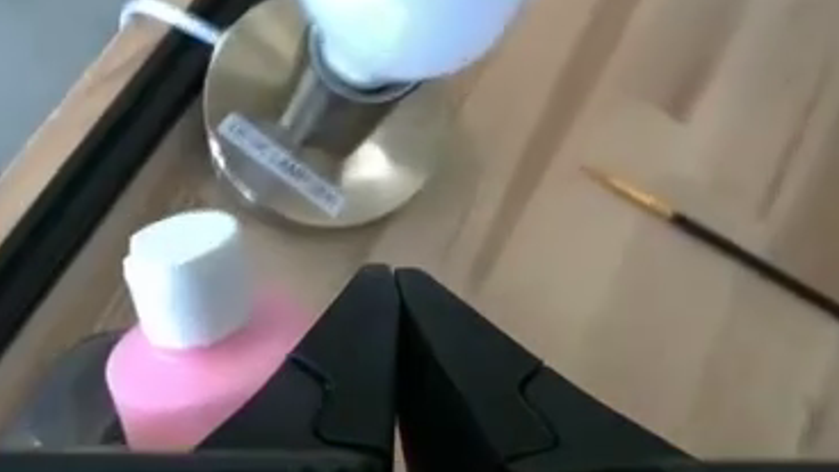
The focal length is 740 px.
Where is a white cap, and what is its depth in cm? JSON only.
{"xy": [188, 270], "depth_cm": 15.9}
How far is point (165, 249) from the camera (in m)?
0.164
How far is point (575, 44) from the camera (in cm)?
32.9
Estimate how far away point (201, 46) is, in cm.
29.3
